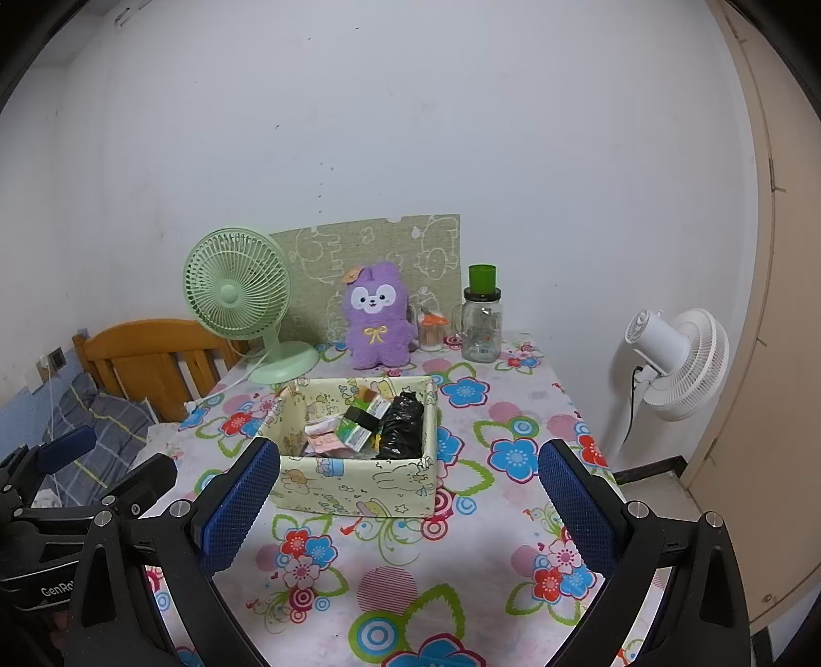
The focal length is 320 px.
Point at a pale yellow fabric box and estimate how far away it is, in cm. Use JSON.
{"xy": [354, 487], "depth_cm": 29.2}
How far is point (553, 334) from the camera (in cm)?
73.7
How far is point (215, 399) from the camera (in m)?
0.56
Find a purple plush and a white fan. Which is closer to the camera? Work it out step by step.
Purple plush: pixel (380, 334), depth: about 61.3 cm
White fan: pixel (677, 390), depth: about 51.6 cm
Depths: 51.6 < 61.3
Answer: white fan
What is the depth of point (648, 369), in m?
0.59
